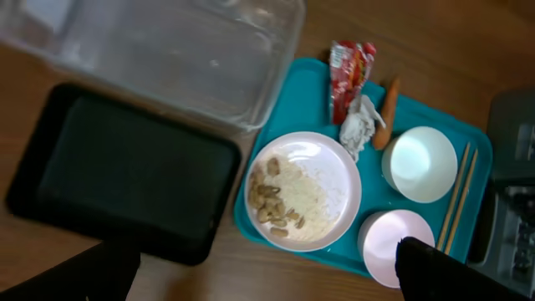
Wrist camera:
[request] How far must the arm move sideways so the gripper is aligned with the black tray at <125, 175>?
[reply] left by 21.1 cm
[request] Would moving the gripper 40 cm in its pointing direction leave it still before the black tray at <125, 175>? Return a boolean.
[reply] false
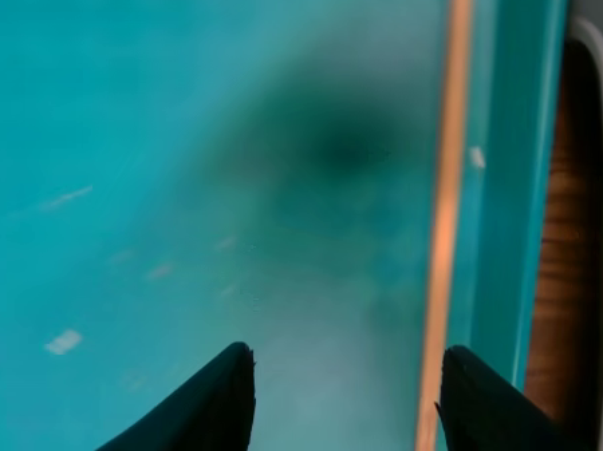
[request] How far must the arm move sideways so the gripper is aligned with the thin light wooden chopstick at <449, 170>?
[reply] right by 3.3 cm
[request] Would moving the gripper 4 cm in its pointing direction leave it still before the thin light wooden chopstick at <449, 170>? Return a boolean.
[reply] true
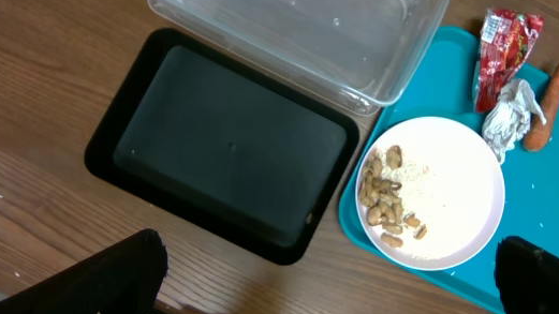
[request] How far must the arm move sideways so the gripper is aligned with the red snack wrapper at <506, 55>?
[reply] right by 21.6 cm
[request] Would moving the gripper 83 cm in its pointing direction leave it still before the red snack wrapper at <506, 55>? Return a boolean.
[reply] false
